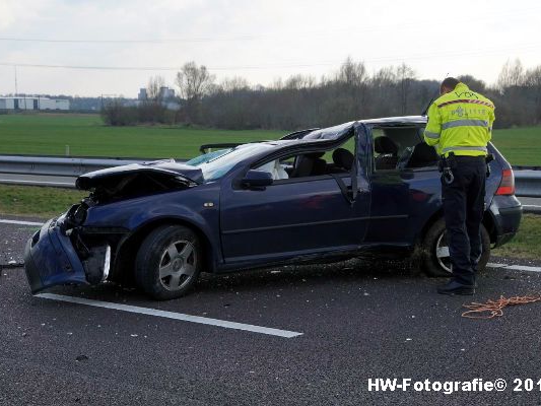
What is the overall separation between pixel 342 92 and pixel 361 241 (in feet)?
200

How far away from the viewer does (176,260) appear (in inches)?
238

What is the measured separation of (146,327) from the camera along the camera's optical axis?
5311mm

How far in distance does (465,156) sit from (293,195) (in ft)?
4.87

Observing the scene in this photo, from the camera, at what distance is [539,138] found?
50508 mm

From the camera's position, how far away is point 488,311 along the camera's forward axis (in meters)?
5.64

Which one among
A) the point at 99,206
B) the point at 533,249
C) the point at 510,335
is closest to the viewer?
the point at 510,335

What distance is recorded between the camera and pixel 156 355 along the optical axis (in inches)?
184

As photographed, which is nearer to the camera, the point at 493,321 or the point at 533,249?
the point at 493,321

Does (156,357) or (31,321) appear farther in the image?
(31,321)

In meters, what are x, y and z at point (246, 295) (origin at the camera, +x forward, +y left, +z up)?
(6.24, 0.21, -0.79)

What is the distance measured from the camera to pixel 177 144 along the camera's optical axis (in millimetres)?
46784

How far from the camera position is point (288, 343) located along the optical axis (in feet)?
16.1

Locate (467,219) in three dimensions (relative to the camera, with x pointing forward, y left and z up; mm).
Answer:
(6397, -1719, -146)

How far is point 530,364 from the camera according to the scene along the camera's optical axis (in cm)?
443

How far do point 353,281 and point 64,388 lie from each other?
3.27m

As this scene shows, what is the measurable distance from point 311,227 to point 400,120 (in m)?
1.49

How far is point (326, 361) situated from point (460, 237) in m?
2.25

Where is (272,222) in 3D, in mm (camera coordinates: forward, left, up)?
(6305, -17, -171)

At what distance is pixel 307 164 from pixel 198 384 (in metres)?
3.07

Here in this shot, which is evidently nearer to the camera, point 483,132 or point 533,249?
point 483,132

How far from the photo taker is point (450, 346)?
480cm

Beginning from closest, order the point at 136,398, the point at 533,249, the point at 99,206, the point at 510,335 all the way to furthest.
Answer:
the point at 136,398, the point at 510,335, the point at 99,206, the point at 533,249
